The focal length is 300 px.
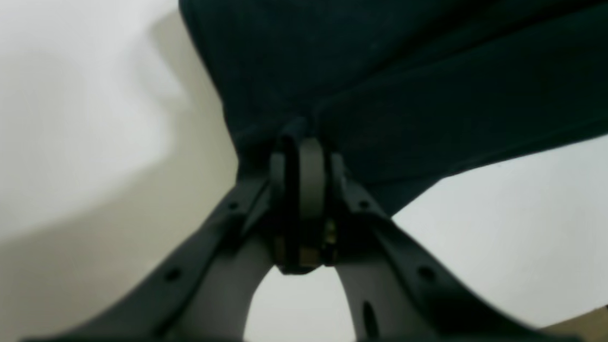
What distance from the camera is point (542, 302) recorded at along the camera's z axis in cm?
17.8

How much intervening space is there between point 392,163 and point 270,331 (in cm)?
14.1

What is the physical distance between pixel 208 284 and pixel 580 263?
0.216 metres

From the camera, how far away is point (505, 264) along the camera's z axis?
0.175 metres

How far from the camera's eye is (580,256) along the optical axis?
0.170m

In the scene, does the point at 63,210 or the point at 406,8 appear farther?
the point at 63,210

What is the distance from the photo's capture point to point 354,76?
14.9 centimetres

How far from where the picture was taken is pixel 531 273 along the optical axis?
0.175 m

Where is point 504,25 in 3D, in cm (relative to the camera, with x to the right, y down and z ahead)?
(9.4, -6.8, 13.8)

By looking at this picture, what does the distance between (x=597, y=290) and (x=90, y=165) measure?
32.4cm

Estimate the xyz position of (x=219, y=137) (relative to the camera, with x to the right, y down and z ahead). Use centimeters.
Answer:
(-5.1, -2.0, 17.8)

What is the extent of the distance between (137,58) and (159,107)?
0.100ft

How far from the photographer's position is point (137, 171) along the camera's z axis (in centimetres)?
18.7

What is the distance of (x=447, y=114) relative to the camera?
0.149 m

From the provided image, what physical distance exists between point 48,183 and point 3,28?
3.86 inches

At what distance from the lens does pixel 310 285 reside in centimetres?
19.0

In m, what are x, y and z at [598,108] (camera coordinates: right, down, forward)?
(0.146, -0.031, 0.145)

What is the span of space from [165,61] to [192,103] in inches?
1.11

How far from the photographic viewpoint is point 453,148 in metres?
0.154
